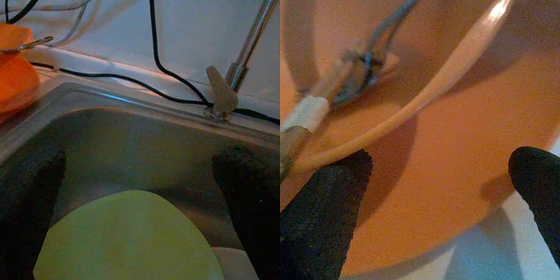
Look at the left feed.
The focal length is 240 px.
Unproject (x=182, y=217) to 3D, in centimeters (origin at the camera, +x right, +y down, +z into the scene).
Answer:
(6.6, 12.1, 36.4)

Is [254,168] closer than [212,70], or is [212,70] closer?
[254,168]

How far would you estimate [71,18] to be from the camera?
388mm

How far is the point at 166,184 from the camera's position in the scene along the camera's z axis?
0.414 metres

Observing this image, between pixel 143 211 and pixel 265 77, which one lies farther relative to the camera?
pixel 265 77

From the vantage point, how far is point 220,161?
0.320 ft

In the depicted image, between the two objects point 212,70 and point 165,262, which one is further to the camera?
point 212,70

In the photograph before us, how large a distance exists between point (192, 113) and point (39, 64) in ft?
0.936

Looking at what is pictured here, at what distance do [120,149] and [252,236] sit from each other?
11.94 inches

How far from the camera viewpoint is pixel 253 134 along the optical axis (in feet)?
1.277

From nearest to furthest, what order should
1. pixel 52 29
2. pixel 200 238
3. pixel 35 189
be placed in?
pixel 35 189, pixel 200 238, pixel 52 29

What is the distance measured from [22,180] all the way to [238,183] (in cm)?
7.4

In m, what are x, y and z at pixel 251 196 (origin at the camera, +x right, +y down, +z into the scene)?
(0.037, 0.019, 0.081)

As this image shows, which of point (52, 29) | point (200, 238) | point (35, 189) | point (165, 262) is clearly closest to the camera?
point (35, 189)

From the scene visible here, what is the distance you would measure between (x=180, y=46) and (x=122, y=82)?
117 millimetres

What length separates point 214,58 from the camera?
40.5 cm

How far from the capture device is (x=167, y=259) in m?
0.300

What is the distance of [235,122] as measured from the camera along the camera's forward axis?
0.414 meters

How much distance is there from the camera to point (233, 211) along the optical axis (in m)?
0.091

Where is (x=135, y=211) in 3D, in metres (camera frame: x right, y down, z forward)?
(-0.008, 0.114, 0.368)

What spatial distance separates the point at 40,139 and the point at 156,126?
0.595 ft

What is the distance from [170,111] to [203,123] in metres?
0.056

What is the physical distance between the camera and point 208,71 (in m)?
0.345
